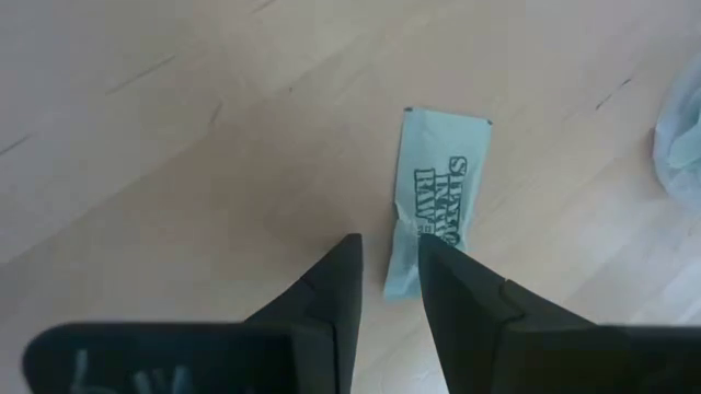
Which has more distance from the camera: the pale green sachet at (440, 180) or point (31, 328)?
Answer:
pale green sachet at (440, 180)
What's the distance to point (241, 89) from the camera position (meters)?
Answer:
0.084
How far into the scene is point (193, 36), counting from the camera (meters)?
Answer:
0.078
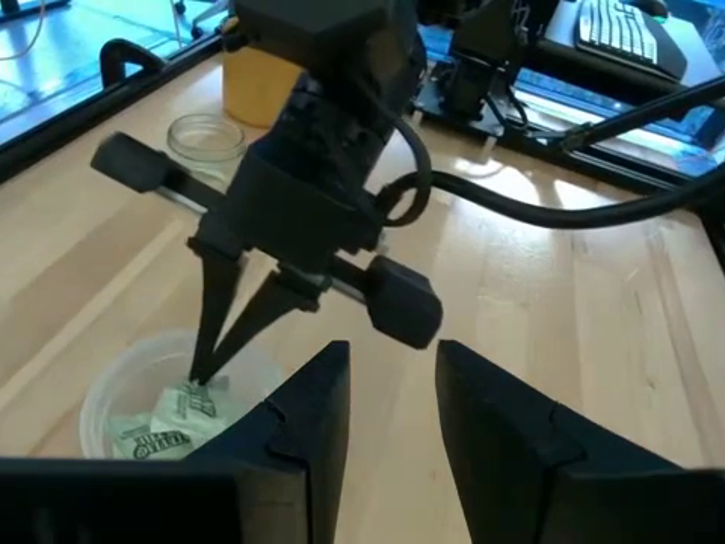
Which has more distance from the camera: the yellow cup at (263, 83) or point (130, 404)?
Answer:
yellow cup at (263, 83)
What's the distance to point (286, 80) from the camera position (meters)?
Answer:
0.543
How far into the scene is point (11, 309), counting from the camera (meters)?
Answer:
0.325
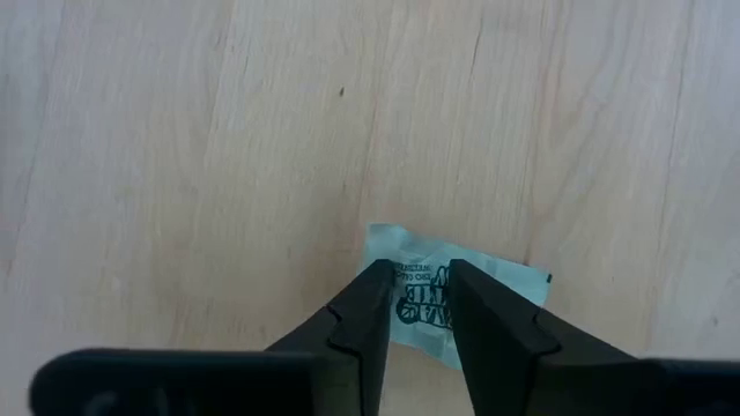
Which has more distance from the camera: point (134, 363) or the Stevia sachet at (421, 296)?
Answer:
Stevia sachet at (421, 296)
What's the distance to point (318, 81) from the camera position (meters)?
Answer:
0.098
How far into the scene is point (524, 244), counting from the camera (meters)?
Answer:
0.101
